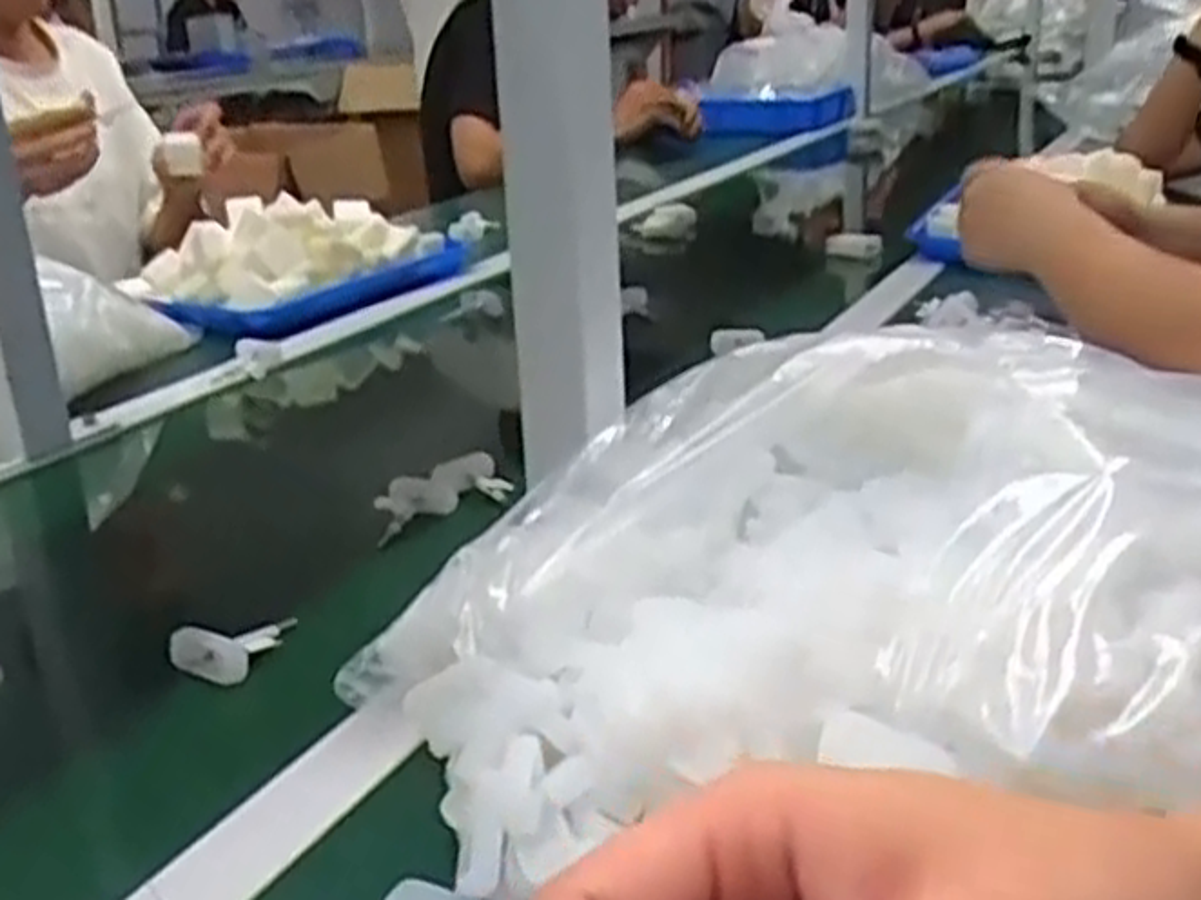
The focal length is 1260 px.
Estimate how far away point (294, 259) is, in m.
1.200
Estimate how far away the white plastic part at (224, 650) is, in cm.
60.2
